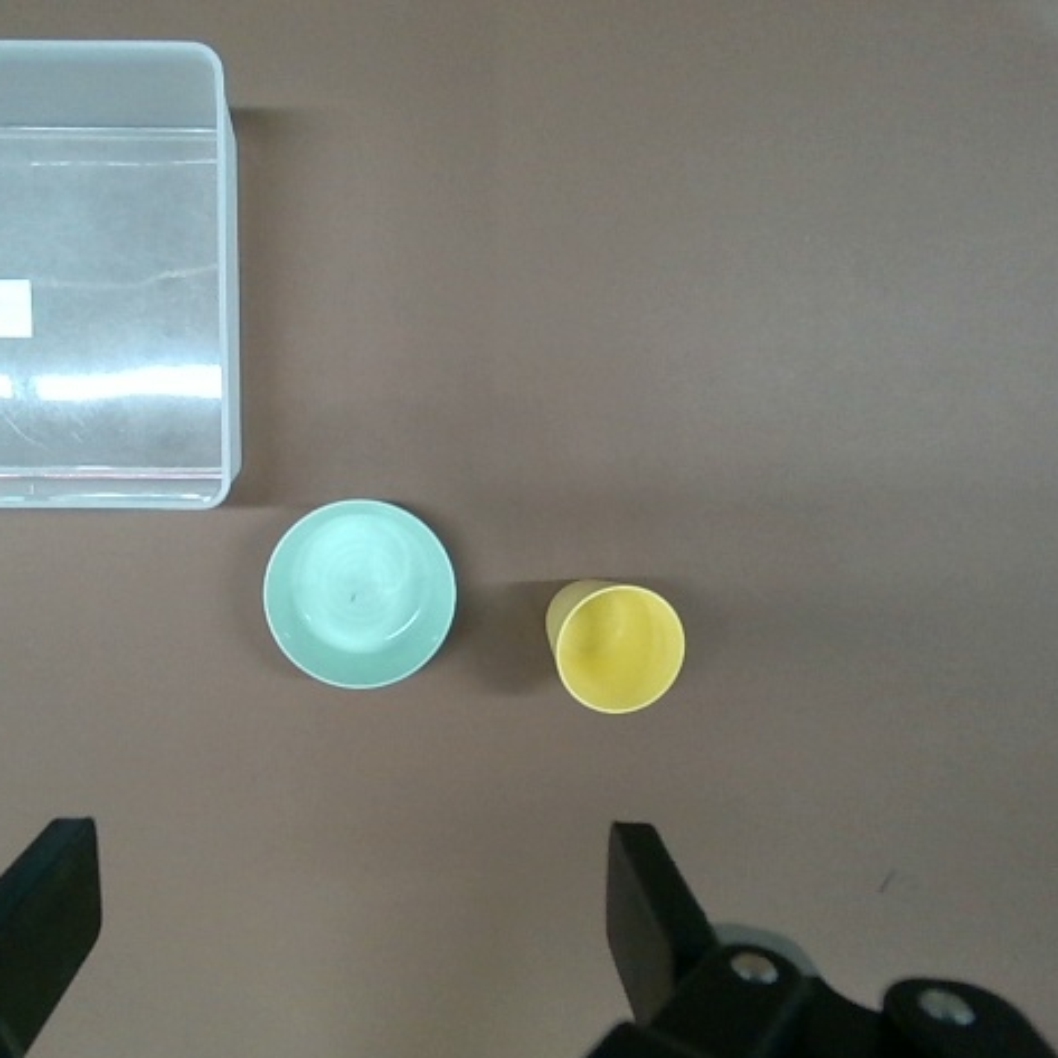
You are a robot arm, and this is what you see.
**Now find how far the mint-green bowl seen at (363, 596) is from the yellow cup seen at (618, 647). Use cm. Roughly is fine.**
About 17 centimeters.

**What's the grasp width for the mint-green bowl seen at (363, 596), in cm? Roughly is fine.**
About 12 centimeters.

